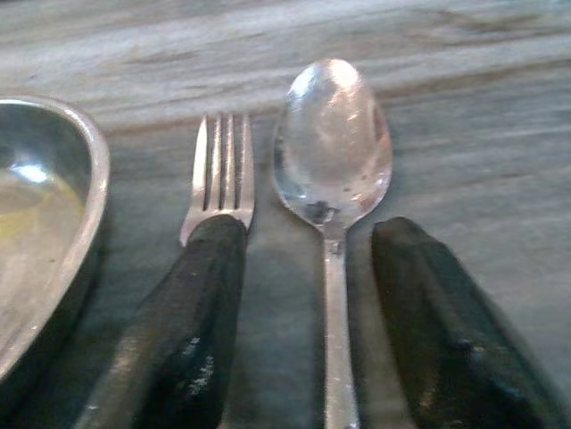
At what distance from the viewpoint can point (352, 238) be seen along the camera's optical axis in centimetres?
10.8

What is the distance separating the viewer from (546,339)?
85 millimetres

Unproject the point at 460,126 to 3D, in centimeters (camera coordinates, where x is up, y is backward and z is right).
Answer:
(3.0, -13.2, 6.5)

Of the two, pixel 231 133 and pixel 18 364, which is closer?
pixel 18 364

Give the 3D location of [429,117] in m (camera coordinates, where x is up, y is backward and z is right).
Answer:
(0.034, -0.136, 0.055)

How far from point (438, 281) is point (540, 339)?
0.04 metres

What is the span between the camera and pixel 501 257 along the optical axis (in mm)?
99

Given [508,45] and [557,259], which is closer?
[557,259]

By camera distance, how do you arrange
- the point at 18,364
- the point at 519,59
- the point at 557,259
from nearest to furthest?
the point at 18,364 → the point at 557,259 → the point at 519,59

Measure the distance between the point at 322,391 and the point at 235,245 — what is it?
40 mm

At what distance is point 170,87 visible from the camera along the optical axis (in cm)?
17.2

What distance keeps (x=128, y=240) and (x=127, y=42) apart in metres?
0.15

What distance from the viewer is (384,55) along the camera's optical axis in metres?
0.17

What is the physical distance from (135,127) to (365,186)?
10.2cm

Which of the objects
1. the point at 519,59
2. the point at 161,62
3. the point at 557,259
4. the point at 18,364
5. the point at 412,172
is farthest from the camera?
the point at 161,62

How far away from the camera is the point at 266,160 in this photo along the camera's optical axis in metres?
0.13

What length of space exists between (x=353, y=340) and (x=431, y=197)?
53 mm

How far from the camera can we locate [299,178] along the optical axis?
118 mm

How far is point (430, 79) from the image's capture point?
0.15m

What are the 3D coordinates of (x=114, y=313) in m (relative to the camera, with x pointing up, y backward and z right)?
(-0.030, -0.101, -0.048)

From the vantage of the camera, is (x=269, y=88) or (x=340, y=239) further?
(x=269, y=88)

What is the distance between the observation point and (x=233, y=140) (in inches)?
5.35

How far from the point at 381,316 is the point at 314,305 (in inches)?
0.70
